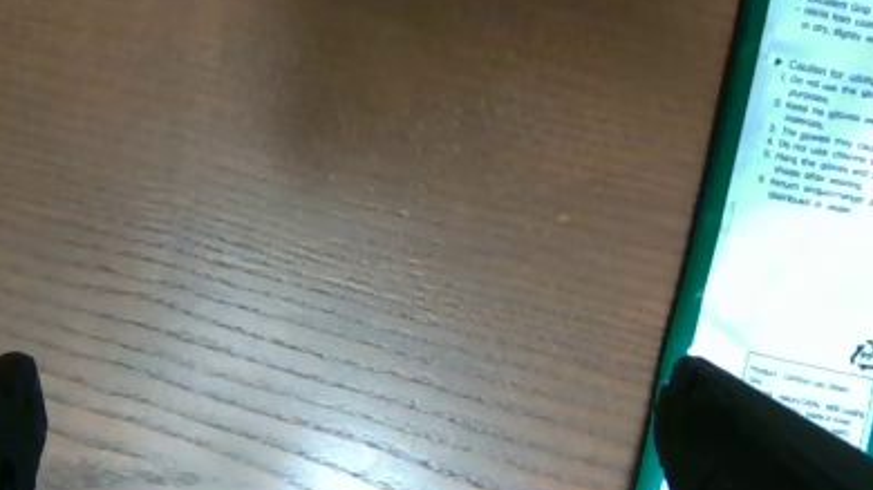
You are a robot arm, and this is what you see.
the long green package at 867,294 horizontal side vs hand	Right.
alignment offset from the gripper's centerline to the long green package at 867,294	Right: 13.9 cm; down: 4.8 cm.
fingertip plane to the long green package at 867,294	8.3 cm.
